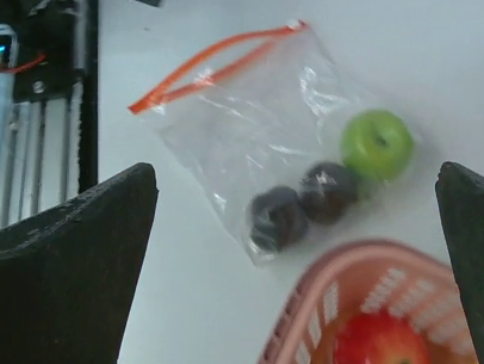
**Question:** Suppose someone pokes the red apple so it slides left in the picture; does it go toward the centre or away from the centre of the frame?
**Answer:** toward the centre

**Question:** If the gripper sweeps from the far right of the camera view to the far left, does it pass the red apple after or before passing its current position?
**Answer:** before

